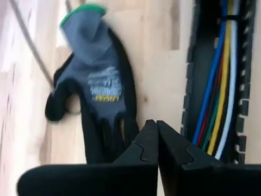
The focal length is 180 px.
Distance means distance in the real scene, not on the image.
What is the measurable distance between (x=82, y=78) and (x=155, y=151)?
6.73 inches

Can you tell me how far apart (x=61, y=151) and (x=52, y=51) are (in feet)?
0.476

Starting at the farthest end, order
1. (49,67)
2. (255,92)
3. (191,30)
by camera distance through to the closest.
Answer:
(49,67), (191,30), (255,92)

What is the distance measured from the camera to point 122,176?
1.38 inches

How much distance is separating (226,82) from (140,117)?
102 millimetres

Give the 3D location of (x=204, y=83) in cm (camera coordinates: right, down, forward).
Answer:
(8.2, -1.7, 19.0)

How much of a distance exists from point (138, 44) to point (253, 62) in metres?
0.131

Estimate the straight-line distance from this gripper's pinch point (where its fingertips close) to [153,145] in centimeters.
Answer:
3.7

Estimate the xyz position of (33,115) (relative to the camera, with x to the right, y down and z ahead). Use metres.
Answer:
(-0.140, 0.025, 0.264)

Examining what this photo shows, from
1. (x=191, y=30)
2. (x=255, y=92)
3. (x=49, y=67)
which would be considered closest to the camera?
(x=255, y=92)

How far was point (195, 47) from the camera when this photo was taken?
0.198m

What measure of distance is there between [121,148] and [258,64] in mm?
173

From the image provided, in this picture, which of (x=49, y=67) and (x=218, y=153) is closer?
(x=218, y=153)

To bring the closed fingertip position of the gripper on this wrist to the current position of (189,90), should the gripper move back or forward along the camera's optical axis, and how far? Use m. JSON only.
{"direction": "forward", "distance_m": 0.086}

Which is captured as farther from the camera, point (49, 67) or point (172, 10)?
point (49, 67)

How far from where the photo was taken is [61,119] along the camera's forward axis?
0.784 ft

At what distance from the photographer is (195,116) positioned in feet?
0.618

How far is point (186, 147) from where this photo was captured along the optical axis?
0.069 metres

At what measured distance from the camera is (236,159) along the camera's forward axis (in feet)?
0.556

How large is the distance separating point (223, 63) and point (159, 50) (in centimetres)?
7.4

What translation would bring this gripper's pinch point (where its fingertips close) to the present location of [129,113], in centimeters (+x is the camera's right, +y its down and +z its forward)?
(-1.8, -0.3, 9.2)

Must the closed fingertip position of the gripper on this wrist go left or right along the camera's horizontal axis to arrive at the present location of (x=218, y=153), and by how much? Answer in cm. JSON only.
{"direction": "right", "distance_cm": 7.3}

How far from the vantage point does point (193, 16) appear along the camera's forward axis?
0.204 metres

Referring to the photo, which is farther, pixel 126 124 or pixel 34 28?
pixel 34 28

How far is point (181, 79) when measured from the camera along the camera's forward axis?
0.199 meters

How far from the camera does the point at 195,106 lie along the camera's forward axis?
0.622 ft

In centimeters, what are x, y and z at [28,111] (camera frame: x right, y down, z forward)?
(-15.1, 2.1, 26.9)
